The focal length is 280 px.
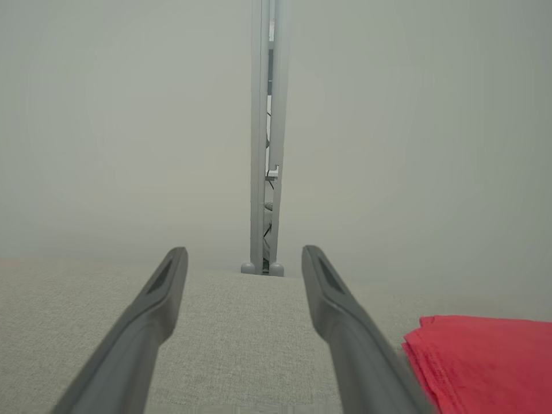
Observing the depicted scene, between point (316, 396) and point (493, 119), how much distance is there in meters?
0.65

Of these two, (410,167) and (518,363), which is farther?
(410,167)

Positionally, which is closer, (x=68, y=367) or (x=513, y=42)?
(x=68, y=367)

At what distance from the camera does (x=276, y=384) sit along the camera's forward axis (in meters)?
0.26

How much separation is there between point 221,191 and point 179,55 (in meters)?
0.32

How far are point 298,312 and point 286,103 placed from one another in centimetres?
46.3

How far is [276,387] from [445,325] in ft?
0.61

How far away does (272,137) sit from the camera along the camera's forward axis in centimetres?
67.3

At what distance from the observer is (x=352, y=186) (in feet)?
2.27

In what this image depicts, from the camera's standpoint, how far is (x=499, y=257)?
710 millimetres

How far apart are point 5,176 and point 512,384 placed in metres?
1.06

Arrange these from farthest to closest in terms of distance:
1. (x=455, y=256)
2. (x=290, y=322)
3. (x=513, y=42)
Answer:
(x=455, y=256), (x=513, y=42), (x=290, y=322)

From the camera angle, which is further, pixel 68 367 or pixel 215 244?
pixel 215 244

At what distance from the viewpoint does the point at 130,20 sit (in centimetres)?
58.3

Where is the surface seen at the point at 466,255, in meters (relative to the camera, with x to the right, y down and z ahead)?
(0.445, 0.114, 0.717)

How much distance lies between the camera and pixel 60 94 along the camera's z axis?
2.050 feet

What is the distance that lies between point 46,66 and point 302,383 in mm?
834

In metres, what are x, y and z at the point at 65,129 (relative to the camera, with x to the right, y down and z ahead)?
(-0.531, -0.197, 0.650)

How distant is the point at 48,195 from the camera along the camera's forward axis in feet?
2.30

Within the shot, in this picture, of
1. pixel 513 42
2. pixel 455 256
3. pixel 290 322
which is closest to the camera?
pixel 290 322

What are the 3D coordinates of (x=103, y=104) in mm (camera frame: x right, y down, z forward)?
(-415, -249, 635)

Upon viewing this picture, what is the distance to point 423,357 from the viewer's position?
0.911ft

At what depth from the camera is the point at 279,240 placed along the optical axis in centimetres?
75.0
